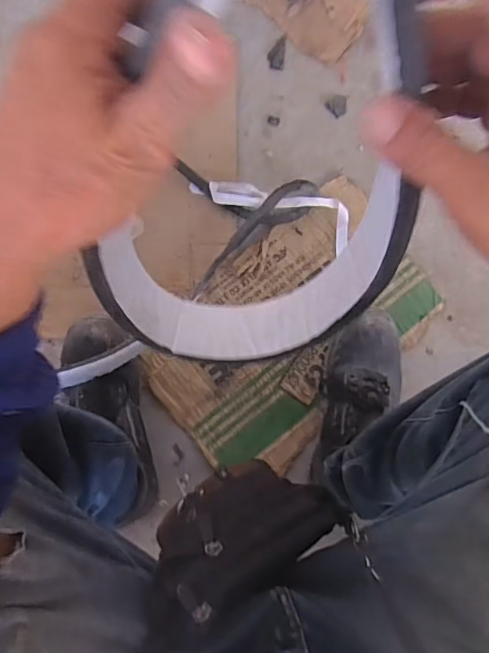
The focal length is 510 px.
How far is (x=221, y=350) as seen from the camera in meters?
0.400

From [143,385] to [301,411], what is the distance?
0.234 meters

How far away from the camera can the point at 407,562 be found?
1.203 ft

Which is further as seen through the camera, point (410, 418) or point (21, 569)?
point (410, 418)

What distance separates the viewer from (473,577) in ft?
1.133

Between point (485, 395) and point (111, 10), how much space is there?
346 millimetres

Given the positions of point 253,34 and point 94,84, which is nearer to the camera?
point 94,84

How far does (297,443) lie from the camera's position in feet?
2.475

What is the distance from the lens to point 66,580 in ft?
1.093

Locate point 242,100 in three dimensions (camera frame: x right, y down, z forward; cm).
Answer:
(-0.3, -34.6, 78.6)

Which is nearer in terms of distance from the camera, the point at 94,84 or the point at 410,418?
the point at 94,84

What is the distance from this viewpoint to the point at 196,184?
74.6 centimetres

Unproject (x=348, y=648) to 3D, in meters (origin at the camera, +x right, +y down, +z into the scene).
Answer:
(0.076, 0.237, 0.378)

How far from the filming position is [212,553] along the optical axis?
0.392m

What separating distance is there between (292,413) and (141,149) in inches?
23.70

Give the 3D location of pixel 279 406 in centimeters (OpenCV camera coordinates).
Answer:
(5.2, 11.8, 75.7)

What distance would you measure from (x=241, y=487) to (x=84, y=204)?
326mm

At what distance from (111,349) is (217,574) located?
0.354 m

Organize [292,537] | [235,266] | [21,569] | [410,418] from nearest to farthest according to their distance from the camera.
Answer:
[21,569] → [292,537] → [410,418] → [235,266]

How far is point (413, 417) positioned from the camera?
0.508 meters

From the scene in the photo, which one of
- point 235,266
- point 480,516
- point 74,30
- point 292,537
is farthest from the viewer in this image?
point 235,266

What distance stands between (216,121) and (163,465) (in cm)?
52.1

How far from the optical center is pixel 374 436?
56.2 centimetres
